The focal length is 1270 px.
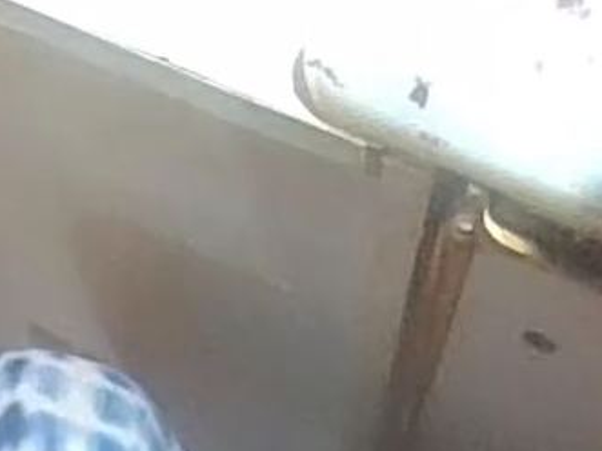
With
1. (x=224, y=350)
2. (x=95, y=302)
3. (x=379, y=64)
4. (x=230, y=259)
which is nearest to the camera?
(x=379, y=64)

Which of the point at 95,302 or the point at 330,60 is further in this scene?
the point at 95,302

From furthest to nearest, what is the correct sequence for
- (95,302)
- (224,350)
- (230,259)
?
(95,302)
(224,350)
(230,259)

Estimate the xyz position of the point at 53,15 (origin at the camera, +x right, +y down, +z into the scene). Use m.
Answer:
(-0.089, -0.075, 0.453)

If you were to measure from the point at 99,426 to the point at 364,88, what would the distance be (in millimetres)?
201

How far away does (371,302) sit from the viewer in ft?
1.717

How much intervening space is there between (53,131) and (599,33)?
10.04 inches

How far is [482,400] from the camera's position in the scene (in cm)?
65.1

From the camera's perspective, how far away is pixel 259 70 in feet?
1.447

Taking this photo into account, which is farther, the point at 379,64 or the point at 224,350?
the point at 224,350

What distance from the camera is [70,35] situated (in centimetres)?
46.1

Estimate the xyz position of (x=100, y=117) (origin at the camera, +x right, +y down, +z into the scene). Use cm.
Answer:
(-8.2, -4.5, 52.3)

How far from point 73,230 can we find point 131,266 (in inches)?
1.55

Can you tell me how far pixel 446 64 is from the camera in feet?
1.364

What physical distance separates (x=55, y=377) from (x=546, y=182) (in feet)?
0.792

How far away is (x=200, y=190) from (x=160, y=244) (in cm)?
7.6

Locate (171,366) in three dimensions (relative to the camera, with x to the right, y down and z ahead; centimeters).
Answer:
(-7.4, 8.0, 73.8)

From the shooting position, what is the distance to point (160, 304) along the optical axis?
2.195 ft

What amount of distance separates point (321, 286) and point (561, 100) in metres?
0.162

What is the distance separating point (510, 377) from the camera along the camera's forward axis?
64.8 cm

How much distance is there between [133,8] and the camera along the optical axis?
1.493ft

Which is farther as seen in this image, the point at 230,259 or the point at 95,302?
the point at 95,302

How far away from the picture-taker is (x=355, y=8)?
442 mm
